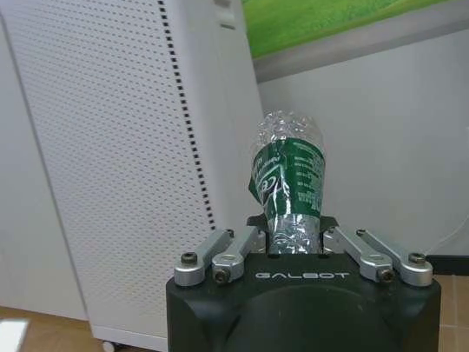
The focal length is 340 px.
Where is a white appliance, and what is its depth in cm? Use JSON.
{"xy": [124, 25], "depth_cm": 69.0}
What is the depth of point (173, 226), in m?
0.736
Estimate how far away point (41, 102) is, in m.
0.863
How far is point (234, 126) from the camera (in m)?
0.770
